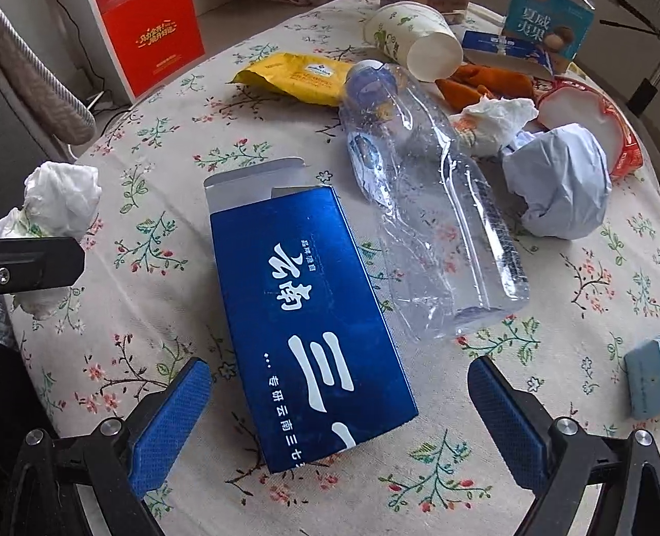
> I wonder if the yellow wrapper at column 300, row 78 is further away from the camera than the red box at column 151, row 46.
nope
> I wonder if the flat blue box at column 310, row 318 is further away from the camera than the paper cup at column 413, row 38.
nope
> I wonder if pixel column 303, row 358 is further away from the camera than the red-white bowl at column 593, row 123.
nope
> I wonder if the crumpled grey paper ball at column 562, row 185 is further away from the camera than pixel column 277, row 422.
yep
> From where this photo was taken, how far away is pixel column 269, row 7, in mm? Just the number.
880
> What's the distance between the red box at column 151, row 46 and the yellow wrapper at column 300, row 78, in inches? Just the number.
28.3
